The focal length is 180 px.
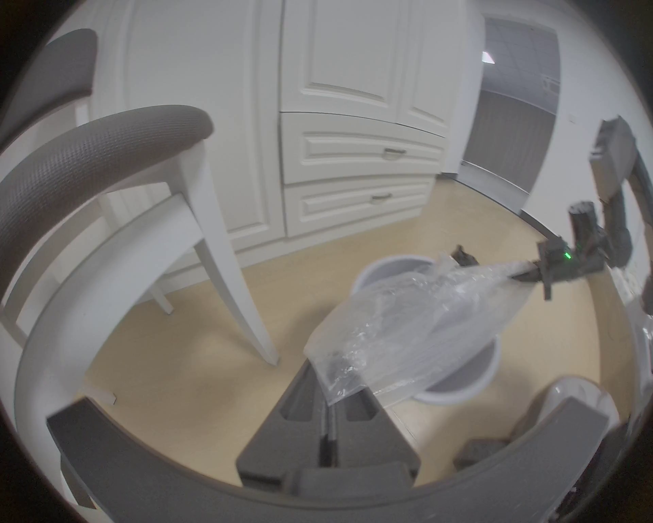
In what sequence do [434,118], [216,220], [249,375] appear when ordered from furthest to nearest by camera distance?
[434,118] → [249,375] → [216,220]

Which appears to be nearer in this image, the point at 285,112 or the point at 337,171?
the point at 285,112

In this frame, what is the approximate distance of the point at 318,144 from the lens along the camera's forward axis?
0.413 m

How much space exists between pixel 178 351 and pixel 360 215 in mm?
748

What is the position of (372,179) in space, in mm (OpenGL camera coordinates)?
(167, 297, -588)

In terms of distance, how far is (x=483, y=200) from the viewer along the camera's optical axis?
56.63 inches

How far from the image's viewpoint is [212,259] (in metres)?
0.138

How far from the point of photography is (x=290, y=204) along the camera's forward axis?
0.503m

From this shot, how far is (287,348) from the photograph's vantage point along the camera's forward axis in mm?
393

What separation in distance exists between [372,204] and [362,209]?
0.170ft

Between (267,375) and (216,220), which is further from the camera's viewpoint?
(267,375)

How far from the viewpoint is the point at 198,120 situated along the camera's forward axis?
0.218ft

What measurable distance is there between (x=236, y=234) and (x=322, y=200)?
0.286 metres

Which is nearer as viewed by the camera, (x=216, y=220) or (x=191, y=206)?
(x=191, y=206)

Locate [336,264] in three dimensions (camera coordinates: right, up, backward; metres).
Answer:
(0.037, -0.007, -0.615)

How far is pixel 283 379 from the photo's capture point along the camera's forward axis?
0.340 m

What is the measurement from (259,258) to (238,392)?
409 millimetres

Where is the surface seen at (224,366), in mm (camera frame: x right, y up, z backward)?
(-240, -246, -342)

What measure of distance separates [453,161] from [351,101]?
2.058 m

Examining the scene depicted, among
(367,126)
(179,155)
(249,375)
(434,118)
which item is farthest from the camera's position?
(434,118)

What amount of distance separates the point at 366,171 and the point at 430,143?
36.9 cm

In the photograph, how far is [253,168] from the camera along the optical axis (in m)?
0.387

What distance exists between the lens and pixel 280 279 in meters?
0.551
